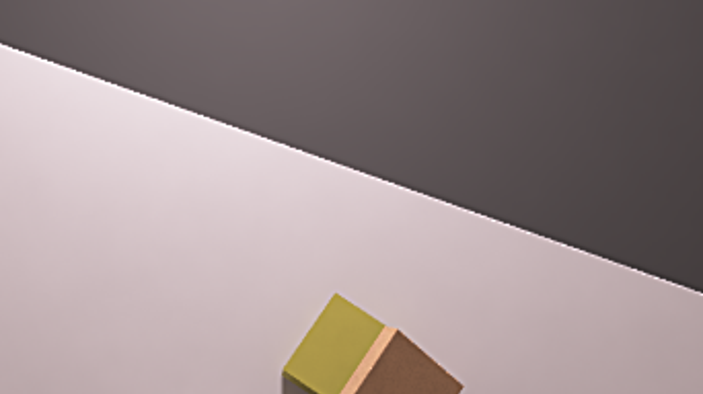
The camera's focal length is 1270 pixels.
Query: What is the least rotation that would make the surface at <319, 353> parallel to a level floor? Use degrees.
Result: Roughly 0 deg.
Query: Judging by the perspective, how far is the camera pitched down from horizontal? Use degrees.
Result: Roughly 71 deg.
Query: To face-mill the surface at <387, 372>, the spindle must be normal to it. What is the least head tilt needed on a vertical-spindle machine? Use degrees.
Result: Roughly 29 deg.
